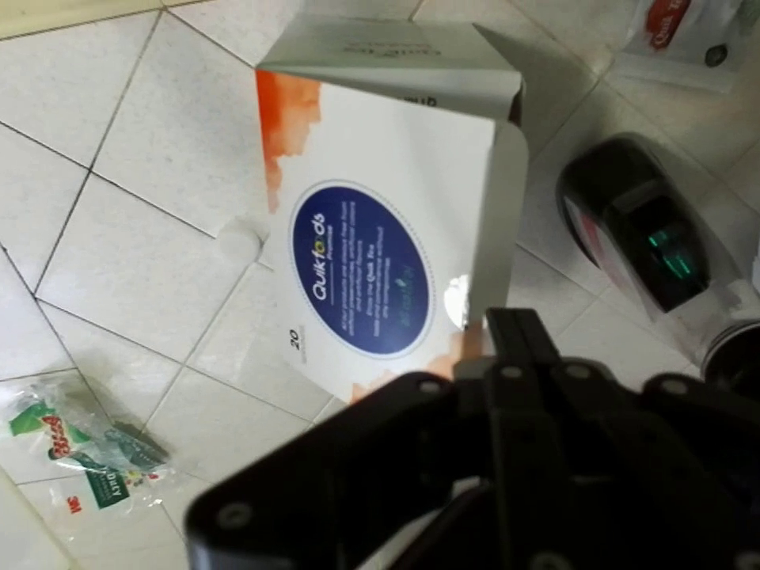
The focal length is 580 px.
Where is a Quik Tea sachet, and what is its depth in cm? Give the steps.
Location: (685, 43)
Opposite edges: (627, 26), (743, 46)
Span in pixels = √((743 - 627)² + (46 - 26)²) = 118 px
Actual span ≈ 6.7 cm
Distance = focal length × actual span / span in pixels = 580 × 6.7 / 118 = 32.9 cm
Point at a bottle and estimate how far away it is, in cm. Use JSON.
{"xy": [670, 260], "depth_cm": 27.5}
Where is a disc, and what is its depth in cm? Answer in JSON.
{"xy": [236, 242], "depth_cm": 38.0}
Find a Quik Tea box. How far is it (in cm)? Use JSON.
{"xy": [389, 214], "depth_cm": 20.1}
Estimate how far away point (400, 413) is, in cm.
11.0
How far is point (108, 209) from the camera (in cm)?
36.3
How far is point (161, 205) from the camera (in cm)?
36.4
